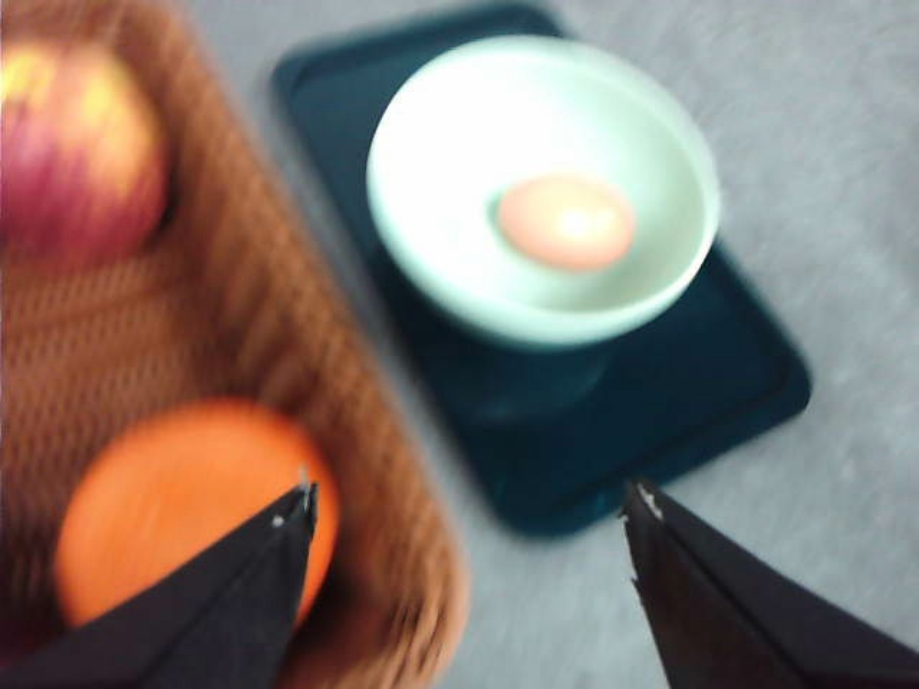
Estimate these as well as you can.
Suppose the picture is mirrored left-to-right. Is the red apple then to the left or right of the egg located at (569, 221)?
Answer:
right
Should the camera pan left to bring the red apple to the centre of the shot?
Answer:
yes
